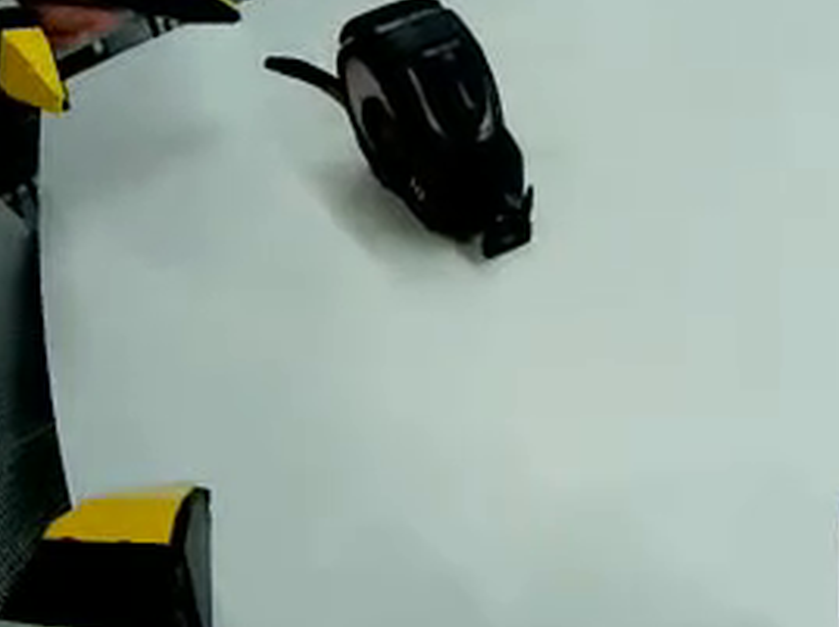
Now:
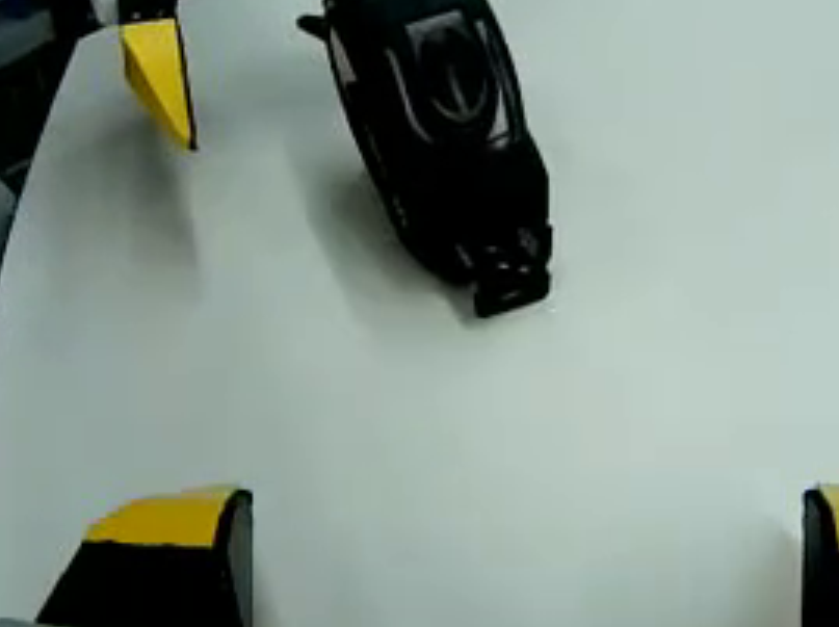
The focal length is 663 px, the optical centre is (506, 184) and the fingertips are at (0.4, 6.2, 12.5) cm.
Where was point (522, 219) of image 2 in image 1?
[506, 187]
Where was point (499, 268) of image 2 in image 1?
[496, 220]
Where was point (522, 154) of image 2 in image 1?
[500, 142]
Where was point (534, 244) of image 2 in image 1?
[518, 202]
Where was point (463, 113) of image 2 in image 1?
[471, 112]
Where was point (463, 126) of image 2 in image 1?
[469, 122]
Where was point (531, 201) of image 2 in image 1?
[512, 174]
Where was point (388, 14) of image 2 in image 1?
[404, 45]
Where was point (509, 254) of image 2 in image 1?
[502, 210]
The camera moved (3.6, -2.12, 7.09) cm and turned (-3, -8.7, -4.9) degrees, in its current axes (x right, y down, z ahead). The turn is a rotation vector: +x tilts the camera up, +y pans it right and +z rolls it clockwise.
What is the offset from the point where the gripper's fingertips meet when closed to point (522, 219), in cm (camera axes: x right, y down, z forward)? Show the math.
Match in image 1: (506, 187)
Lens distortion: small
With the camera's turn undone = (506, 187) rotated by (3, 8.7, 4.9) degrees = (609, 156)
Parallax in x = 609 - 522 = 87 px
Pixels from centre = 609 - 506 = 103 px
Depth = (focal length × move right - pixels from centre × move ahead) / parallax = (663 × 3.6 - 103 × 7.09) / 87 = (2386.8 - 730.27) / 87 = 1656.53 / 87 = 19.0 cm
Right of the camera = (x - centre x) × depth / focal length = (522 - 506) × 19.0 / 663 = 0.5 cm
Down from the camera = (y - centre y) × depth / focal length = (219 - 184) × 19.0 / 663 = 1.0 cm
Offset = (right, down, depth) - fingertips = (0.5, 1.0, 19.0) - (0.4, 6.2, 12.5) = (0.1, -5.2, 6.5) cm
Between the fingers? no
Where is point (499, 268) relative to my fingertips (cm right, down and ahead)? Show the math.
Match in image 1: (496, 220)
Lens distortion: small
With the camera's turn undone = (496, 220) rotated by (3, 8.7, 4.9) degrees = (595, 189)
Parallax in x = 595 - 499 = 96 px
Pixels from centre = 595 - 506 = 89 px
Depth = (focal length × move right - pixels from centre × move ahead) / parallax = (663 × 3.6 - 89 × 7.09) / 96 = (2386.8 - 631.01) / 96 = 1755.79 / 96 = 18.3 cm
Right of the camera = (x - centre x) × depth / focal length = (499 - 506) × 18.3 / 663 = -0.2 cm
Down from the camera = (y - centre y) × depth / focal length = (268 - 184) × 18.3 / 663 = 2.3 cm
Offset = (right, down, depth) - fingertips = (-0.2, 2.3, 18.3) - (0.4, 6.2, 12.5) = (-0.6, -3.9, 5.8) cm
Between the fingers? no
